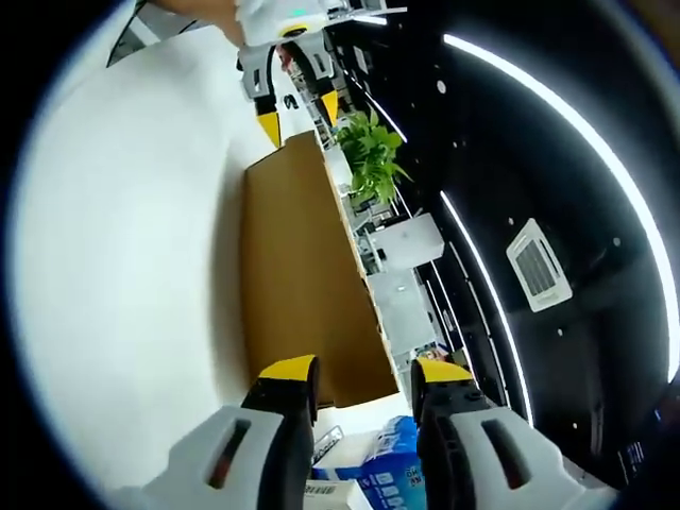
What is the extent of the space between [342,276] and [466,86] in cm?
313.2

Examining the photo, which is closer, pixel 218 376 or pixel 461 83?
pixel 218 376

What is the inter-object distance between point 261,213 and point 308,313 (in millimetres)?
121

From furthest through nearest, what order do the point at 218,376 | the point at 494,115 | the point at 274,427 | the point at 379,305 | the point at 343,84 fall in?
the point at 343,84 → the point at 494,115 → the point at 379,305 → the point at 218,376 → the point at 274,427

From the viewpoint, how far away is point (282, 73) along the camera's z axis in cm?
85.6

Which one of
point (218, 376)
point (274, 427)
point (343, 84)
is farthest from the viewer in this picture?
point (343, 84)

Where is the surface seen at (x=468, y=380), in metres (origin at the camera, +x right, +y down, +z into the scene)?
(0.049, 0.054, 0.080)

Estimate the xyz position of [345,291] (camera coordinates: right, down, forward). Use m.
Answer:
(-0.008, 0.022, 0.151)

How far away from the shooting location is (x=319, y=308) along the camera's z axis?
0.152 metres

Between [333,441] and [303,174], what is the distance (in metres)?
0.304

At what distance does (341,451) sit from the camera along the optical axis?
0.175 m

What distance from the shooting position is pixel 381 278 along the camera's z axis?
119.9 centimetres

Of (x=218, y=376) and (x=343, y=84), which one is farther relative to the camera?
(x=343, y=84)

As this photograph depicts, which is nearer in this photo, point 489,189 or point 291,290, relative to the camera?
point 291,290

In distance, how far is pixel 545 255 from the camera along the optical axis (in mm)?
1731

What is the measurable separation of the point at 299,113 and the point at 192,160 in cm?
100.7

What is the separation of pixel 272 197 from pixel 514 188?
282.6cm

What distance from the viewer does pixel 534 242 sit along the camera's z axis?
187.3cm

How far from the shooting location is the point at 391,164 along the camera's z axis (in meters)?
0.746

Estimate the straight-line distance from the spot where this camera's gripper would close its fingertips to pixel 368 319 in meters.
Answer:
0.021

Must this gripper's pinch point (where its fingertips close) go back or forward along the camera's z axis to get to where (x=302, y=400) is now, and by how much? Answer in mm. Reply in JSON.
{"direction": "back", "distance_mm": 58}

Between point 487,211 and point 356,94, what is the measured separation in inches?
168.94

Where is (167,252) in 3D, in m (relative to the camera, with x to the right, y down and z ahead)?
(-0.128, -0.004, 0.110)

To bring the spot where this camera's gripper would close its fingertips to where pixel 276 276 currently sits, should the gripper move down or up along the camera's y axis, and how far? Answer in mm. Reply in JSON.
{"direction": "up", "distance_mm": 41}

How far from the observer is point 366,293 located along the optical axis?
14.7 centimetres

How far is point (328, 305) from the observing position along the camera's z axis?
0.494 ft

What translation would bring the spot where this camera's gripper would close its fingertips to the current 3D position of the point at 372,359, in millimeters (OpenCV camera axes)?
(-2, 7, 1)
